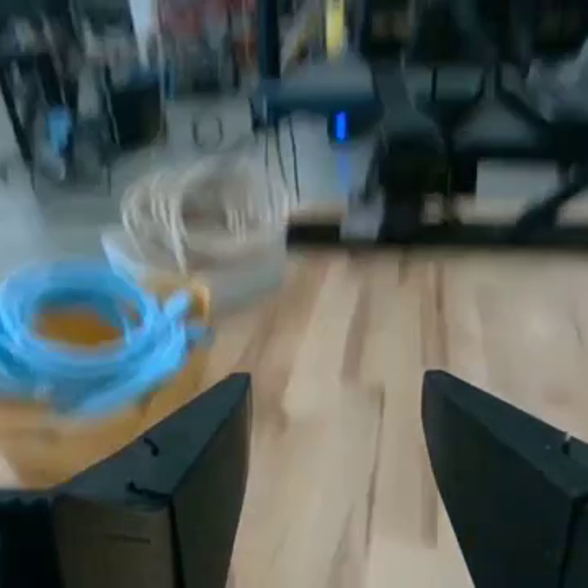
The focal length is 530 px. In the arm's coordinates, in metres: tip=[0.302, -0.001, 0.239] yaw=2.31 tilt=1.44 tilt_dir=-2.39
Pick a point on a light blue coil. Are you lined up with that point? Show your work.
Light blue coil: at (90, 381)
Where the gripper would land, going straight down: below the picture
Offset right in the picture ≈ -0.172 m
Offset up in the picture ≈ 0.249 m
Picture right, in the arm's axes = (cos(yaw), sin(yaw)) = (cos(2.31), sin(2.31)) = (-0.674, 0.739)
Picture up, in the arm's axes = (-sin(yaw), cos(yaw)) = (-0.739, -0.674)
Move = offset right · picture right + offset up · picture up = -0.172 · (-0.674, 0.739) + 0.249 · (-0.739, -0.674) = (-0.068, -0.295) m
Target = tip + move = (0.302, -0.001) + (-0.068, -0.295) = (0.234, -0.296) m
Distance to move = √((-0.068)² + (-0.295)²) = 0.303 m
Lined up (within 0.02 m)? 0.303 ≥ 0.02, so no
